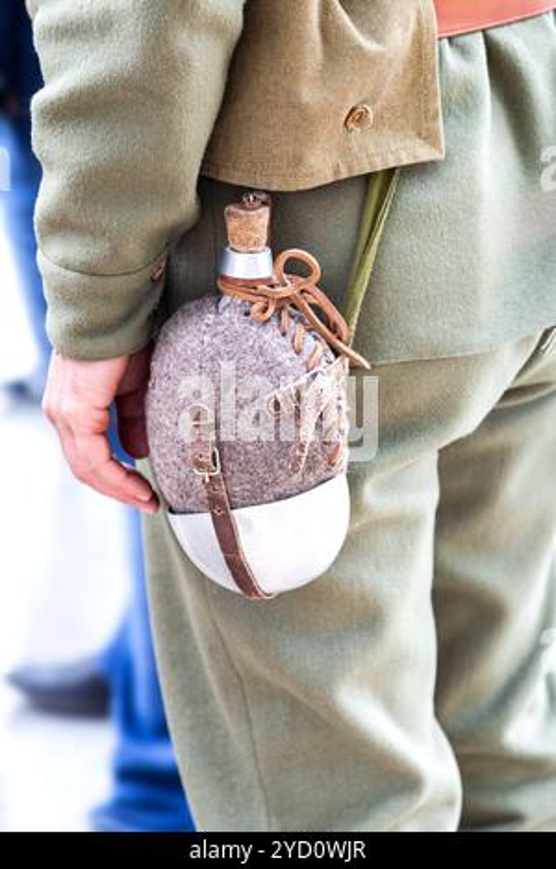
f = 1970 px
**With the gripper opened to 20 cm, will the felt covered canteen @ (254, 415) fit between the fingers?**
yes

**Check whether the cork stopper @ (249, 223) measures more than 1 cm from side to side.**
yes

**Camera-to-felt covered canteen @ (254, 415) range? (in centimeters) Round it.**
I'd say 106 cm.

**Estimate the actual length of the felt covered canteen @ (254, 415). (in centimeters) Round it.**
Maybe 22 cm.

